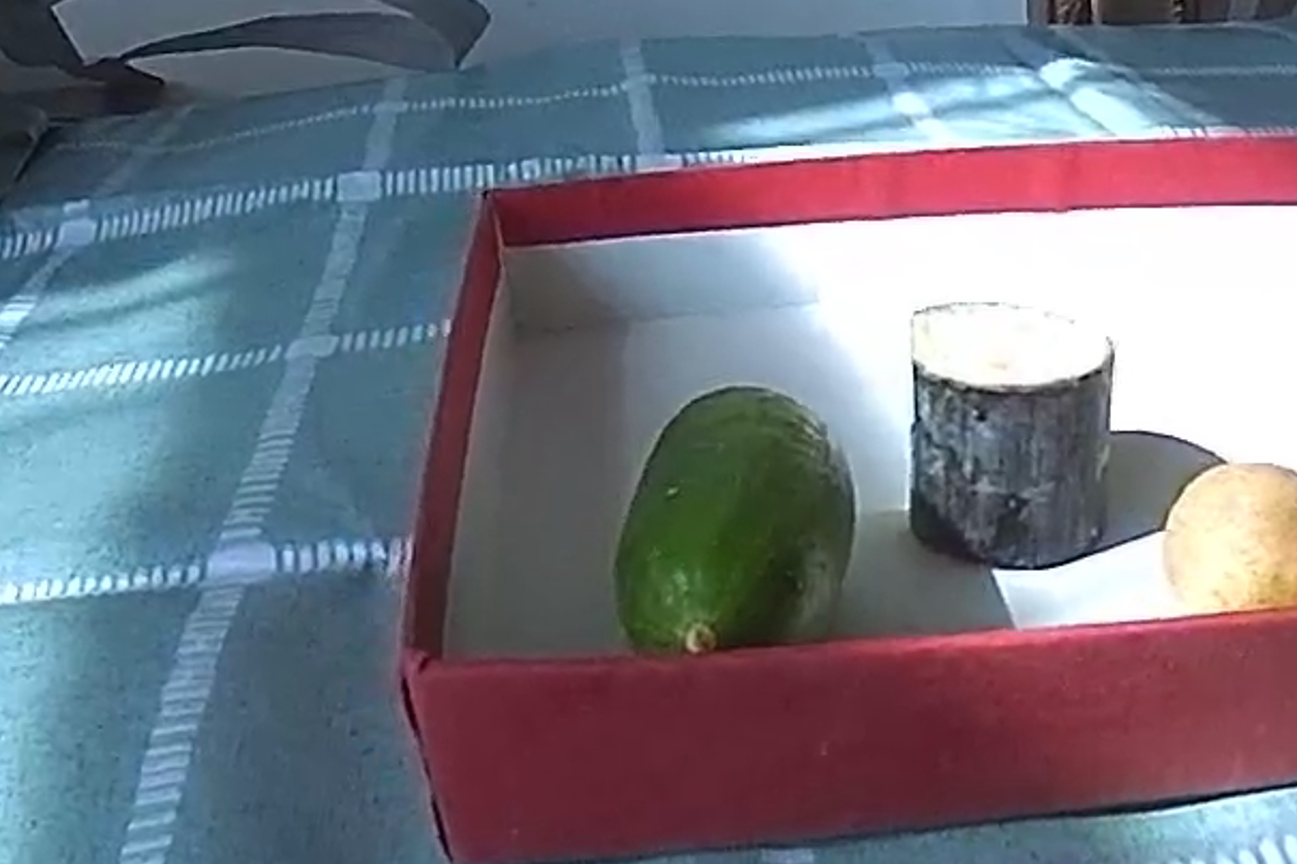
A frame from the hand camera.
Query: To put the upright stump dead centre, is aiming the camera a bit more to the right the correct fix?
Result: yes
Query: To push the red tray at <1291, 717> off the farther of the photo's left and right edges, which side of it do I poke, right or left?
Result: right
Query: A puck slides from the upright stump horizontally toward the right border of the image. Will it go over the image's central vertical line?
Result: no
